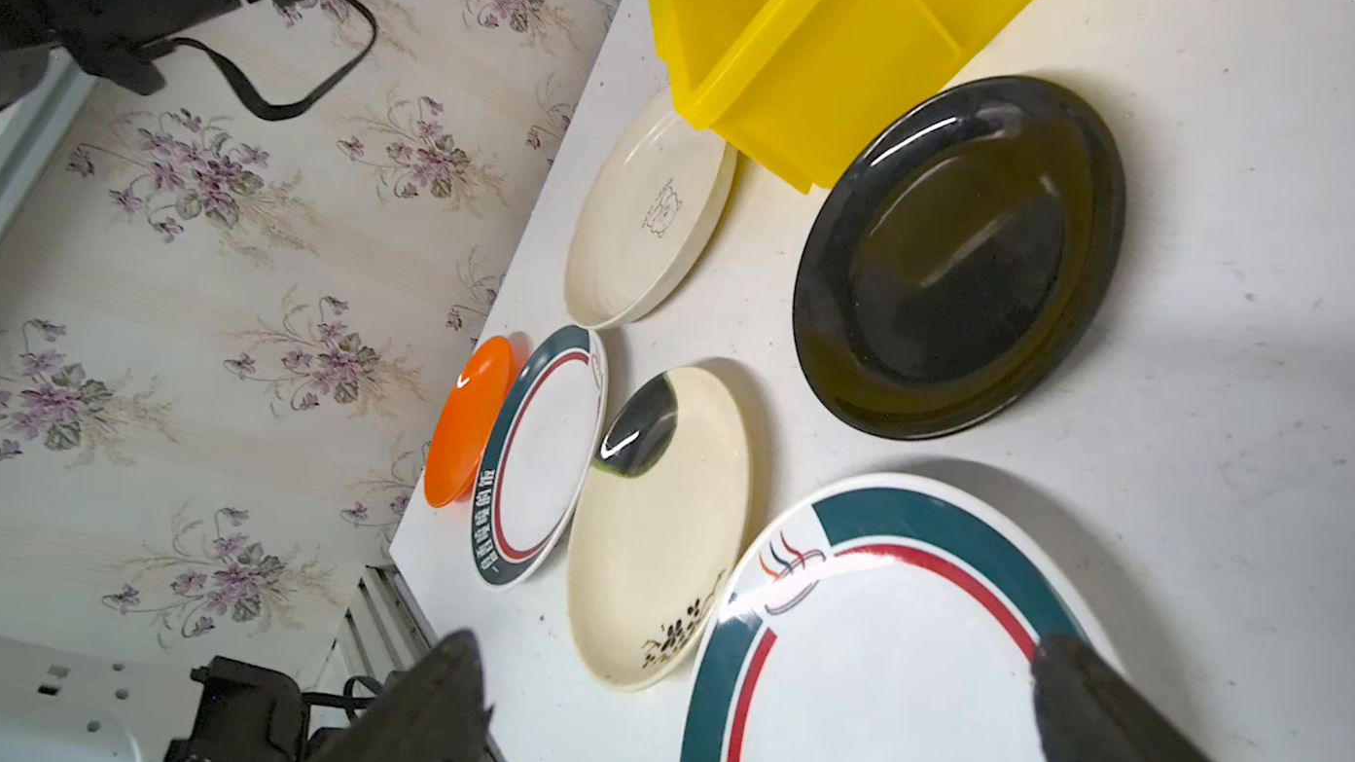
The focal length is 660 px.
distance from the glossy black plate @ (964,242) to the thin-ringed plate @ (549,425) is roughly 34.9 cm
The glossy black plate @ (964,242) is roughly 14.6 cm across.
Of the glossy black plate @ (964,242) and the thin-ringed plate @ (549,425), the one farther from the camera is the thin-ringed plate.
